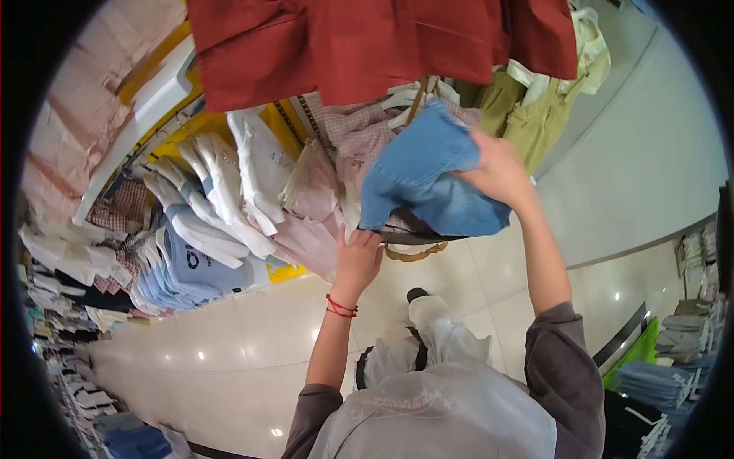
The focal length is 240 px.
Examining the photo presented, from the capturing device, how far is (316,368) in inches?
13.37

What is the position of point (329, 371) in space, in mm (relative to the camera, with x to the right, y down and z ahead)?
(-76, 219, 343)

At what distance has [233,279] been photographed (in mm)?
1032

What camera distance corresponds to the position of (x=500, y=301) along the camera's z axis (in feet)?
4.12

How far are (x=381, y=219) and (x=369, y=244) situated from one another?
5.7 centimetres

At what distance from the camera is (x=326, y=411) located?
0.27m

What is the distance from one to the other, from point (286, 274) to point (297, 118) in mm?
878

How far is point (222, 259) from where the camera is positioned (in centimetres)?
58.2

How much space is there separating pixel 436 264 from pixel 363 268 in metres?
1.09

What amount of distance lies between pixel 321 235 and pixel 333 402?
60.0 cm

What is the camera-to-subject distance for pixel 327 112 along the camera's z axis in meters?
0.48

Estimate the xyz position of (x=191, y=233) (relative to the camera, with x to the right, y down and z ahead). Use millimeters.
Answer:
(-442, -16, 440)

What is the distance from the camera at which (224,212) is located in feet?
1.26

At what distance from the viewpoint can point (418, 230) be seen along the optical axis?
72.2cm

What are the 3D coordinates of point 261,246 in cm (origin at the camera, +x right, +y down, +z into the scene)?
(-24.6, 1.3, 46.5)

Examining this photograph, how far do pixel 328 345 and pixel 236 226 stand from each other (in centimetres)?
28.1

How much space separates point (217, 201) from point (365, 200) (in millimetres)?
291

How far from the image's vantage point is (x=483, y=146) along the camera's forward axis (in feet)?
0.81
